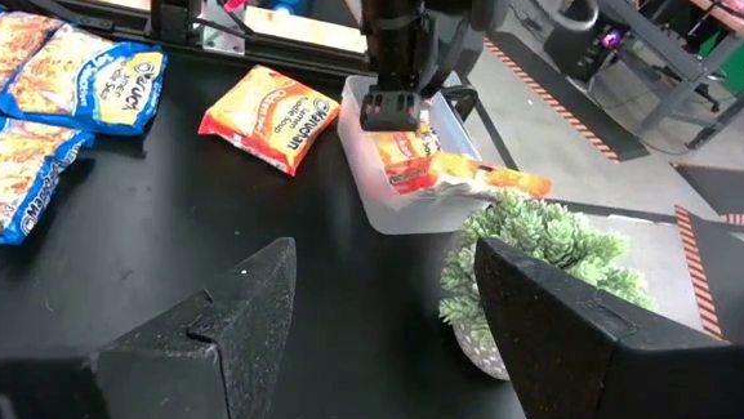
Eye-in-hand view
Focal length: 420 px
Centering the tool tip on the orange Maruchan packet seen at (271,115) calls for a sideways translation of 3.9 inches to the left.
To center on the yellow-and-blue noodle packet seen at (88,83), the arm must translate left.
Along the tool axis, the plant sits beyond the tool tip by 6.4 inches.
